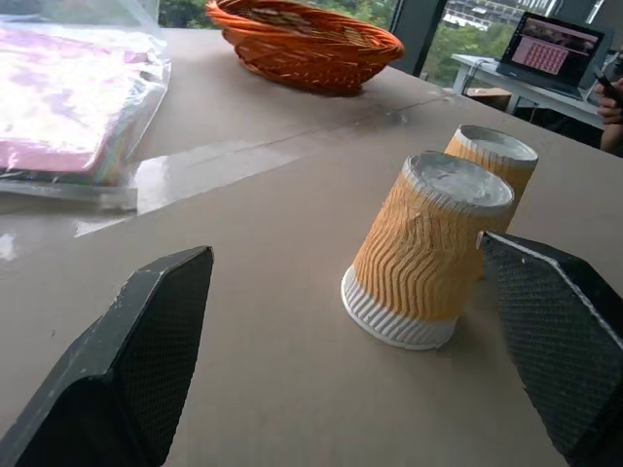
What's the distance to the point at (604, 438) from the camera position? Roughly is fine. It's about 0.06 metres away.
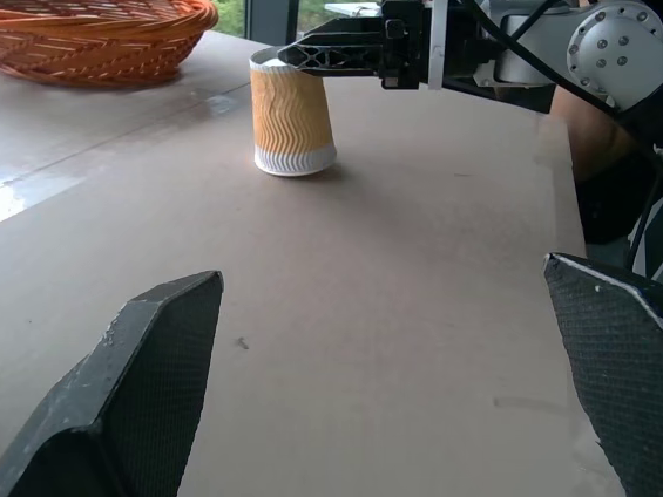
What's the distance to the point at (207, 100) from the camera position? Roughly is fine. It's about 0.48 metres away.
